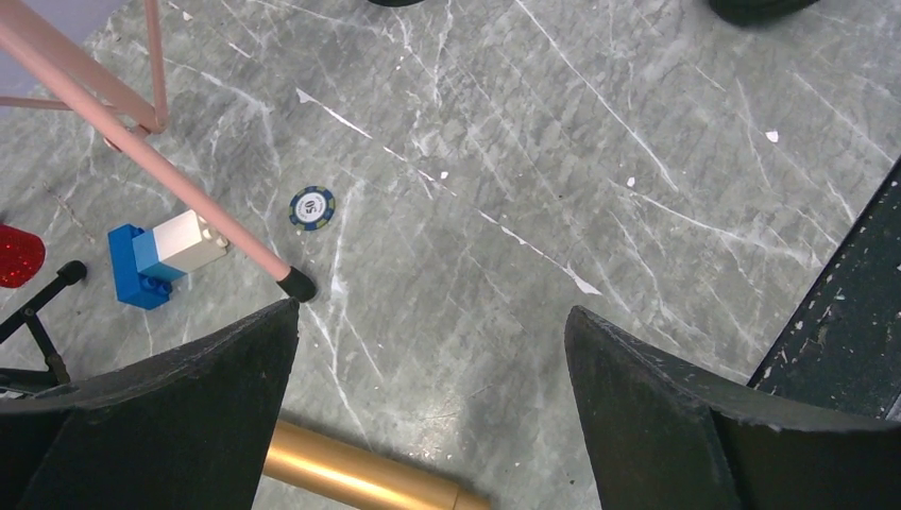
Need the closer of the blue-and-white block near [164, 255] and the gold microphone near [361, 477] to the camera. The gold microphone.
Determine whether the chip near [312, 208] is narrower than 10 centimeters. Yes.
How far from the camera would you say the chip near [312, 208] is? Answer in cm. Roughly 37.9 centimeters.
From the gold microphone near [361, 477], how far is the chip near [312, 208]? Answer in cm. Roughly 21.0 centimeters.
